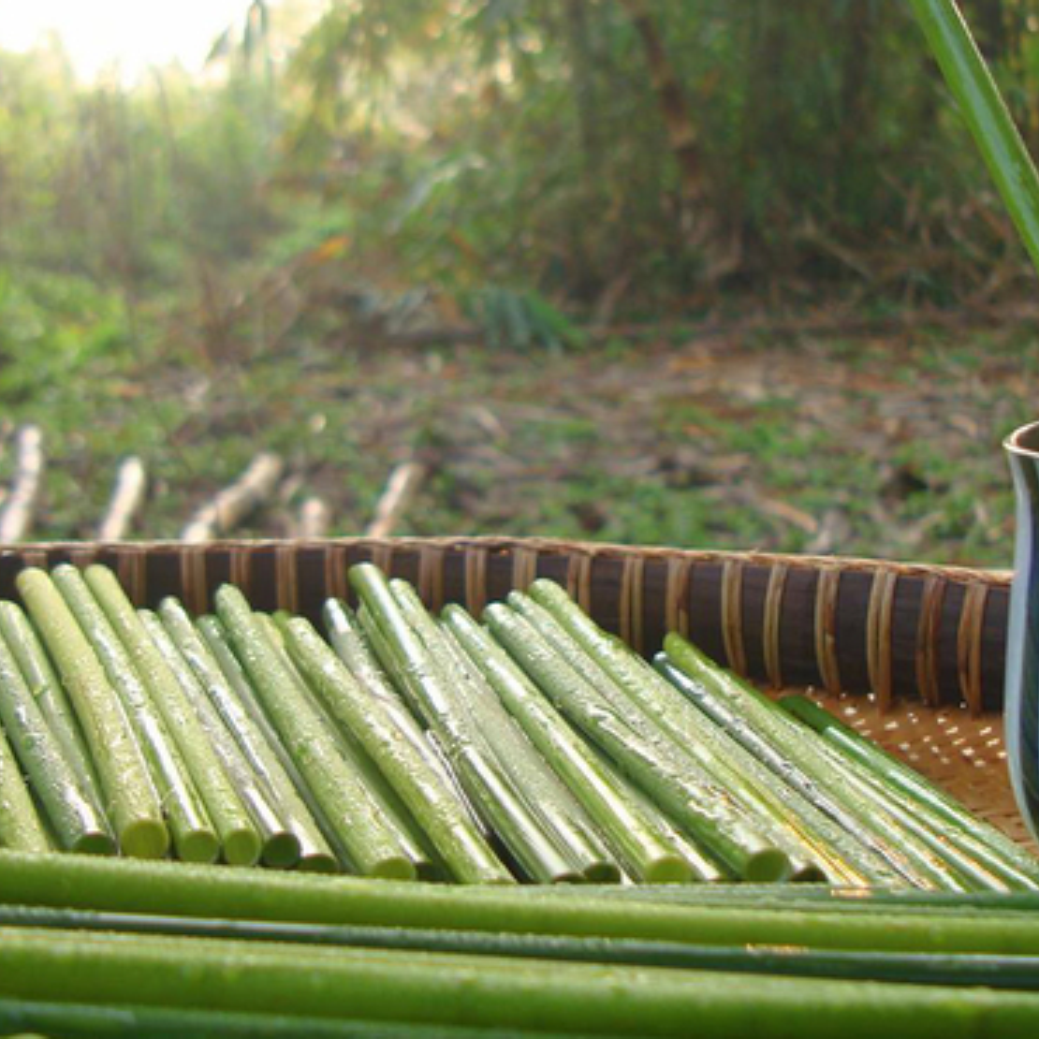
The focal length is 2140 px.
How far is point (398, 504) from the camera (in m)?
1.488
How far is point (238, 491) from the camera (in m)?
1.513
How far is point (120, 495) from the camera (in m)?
1.546
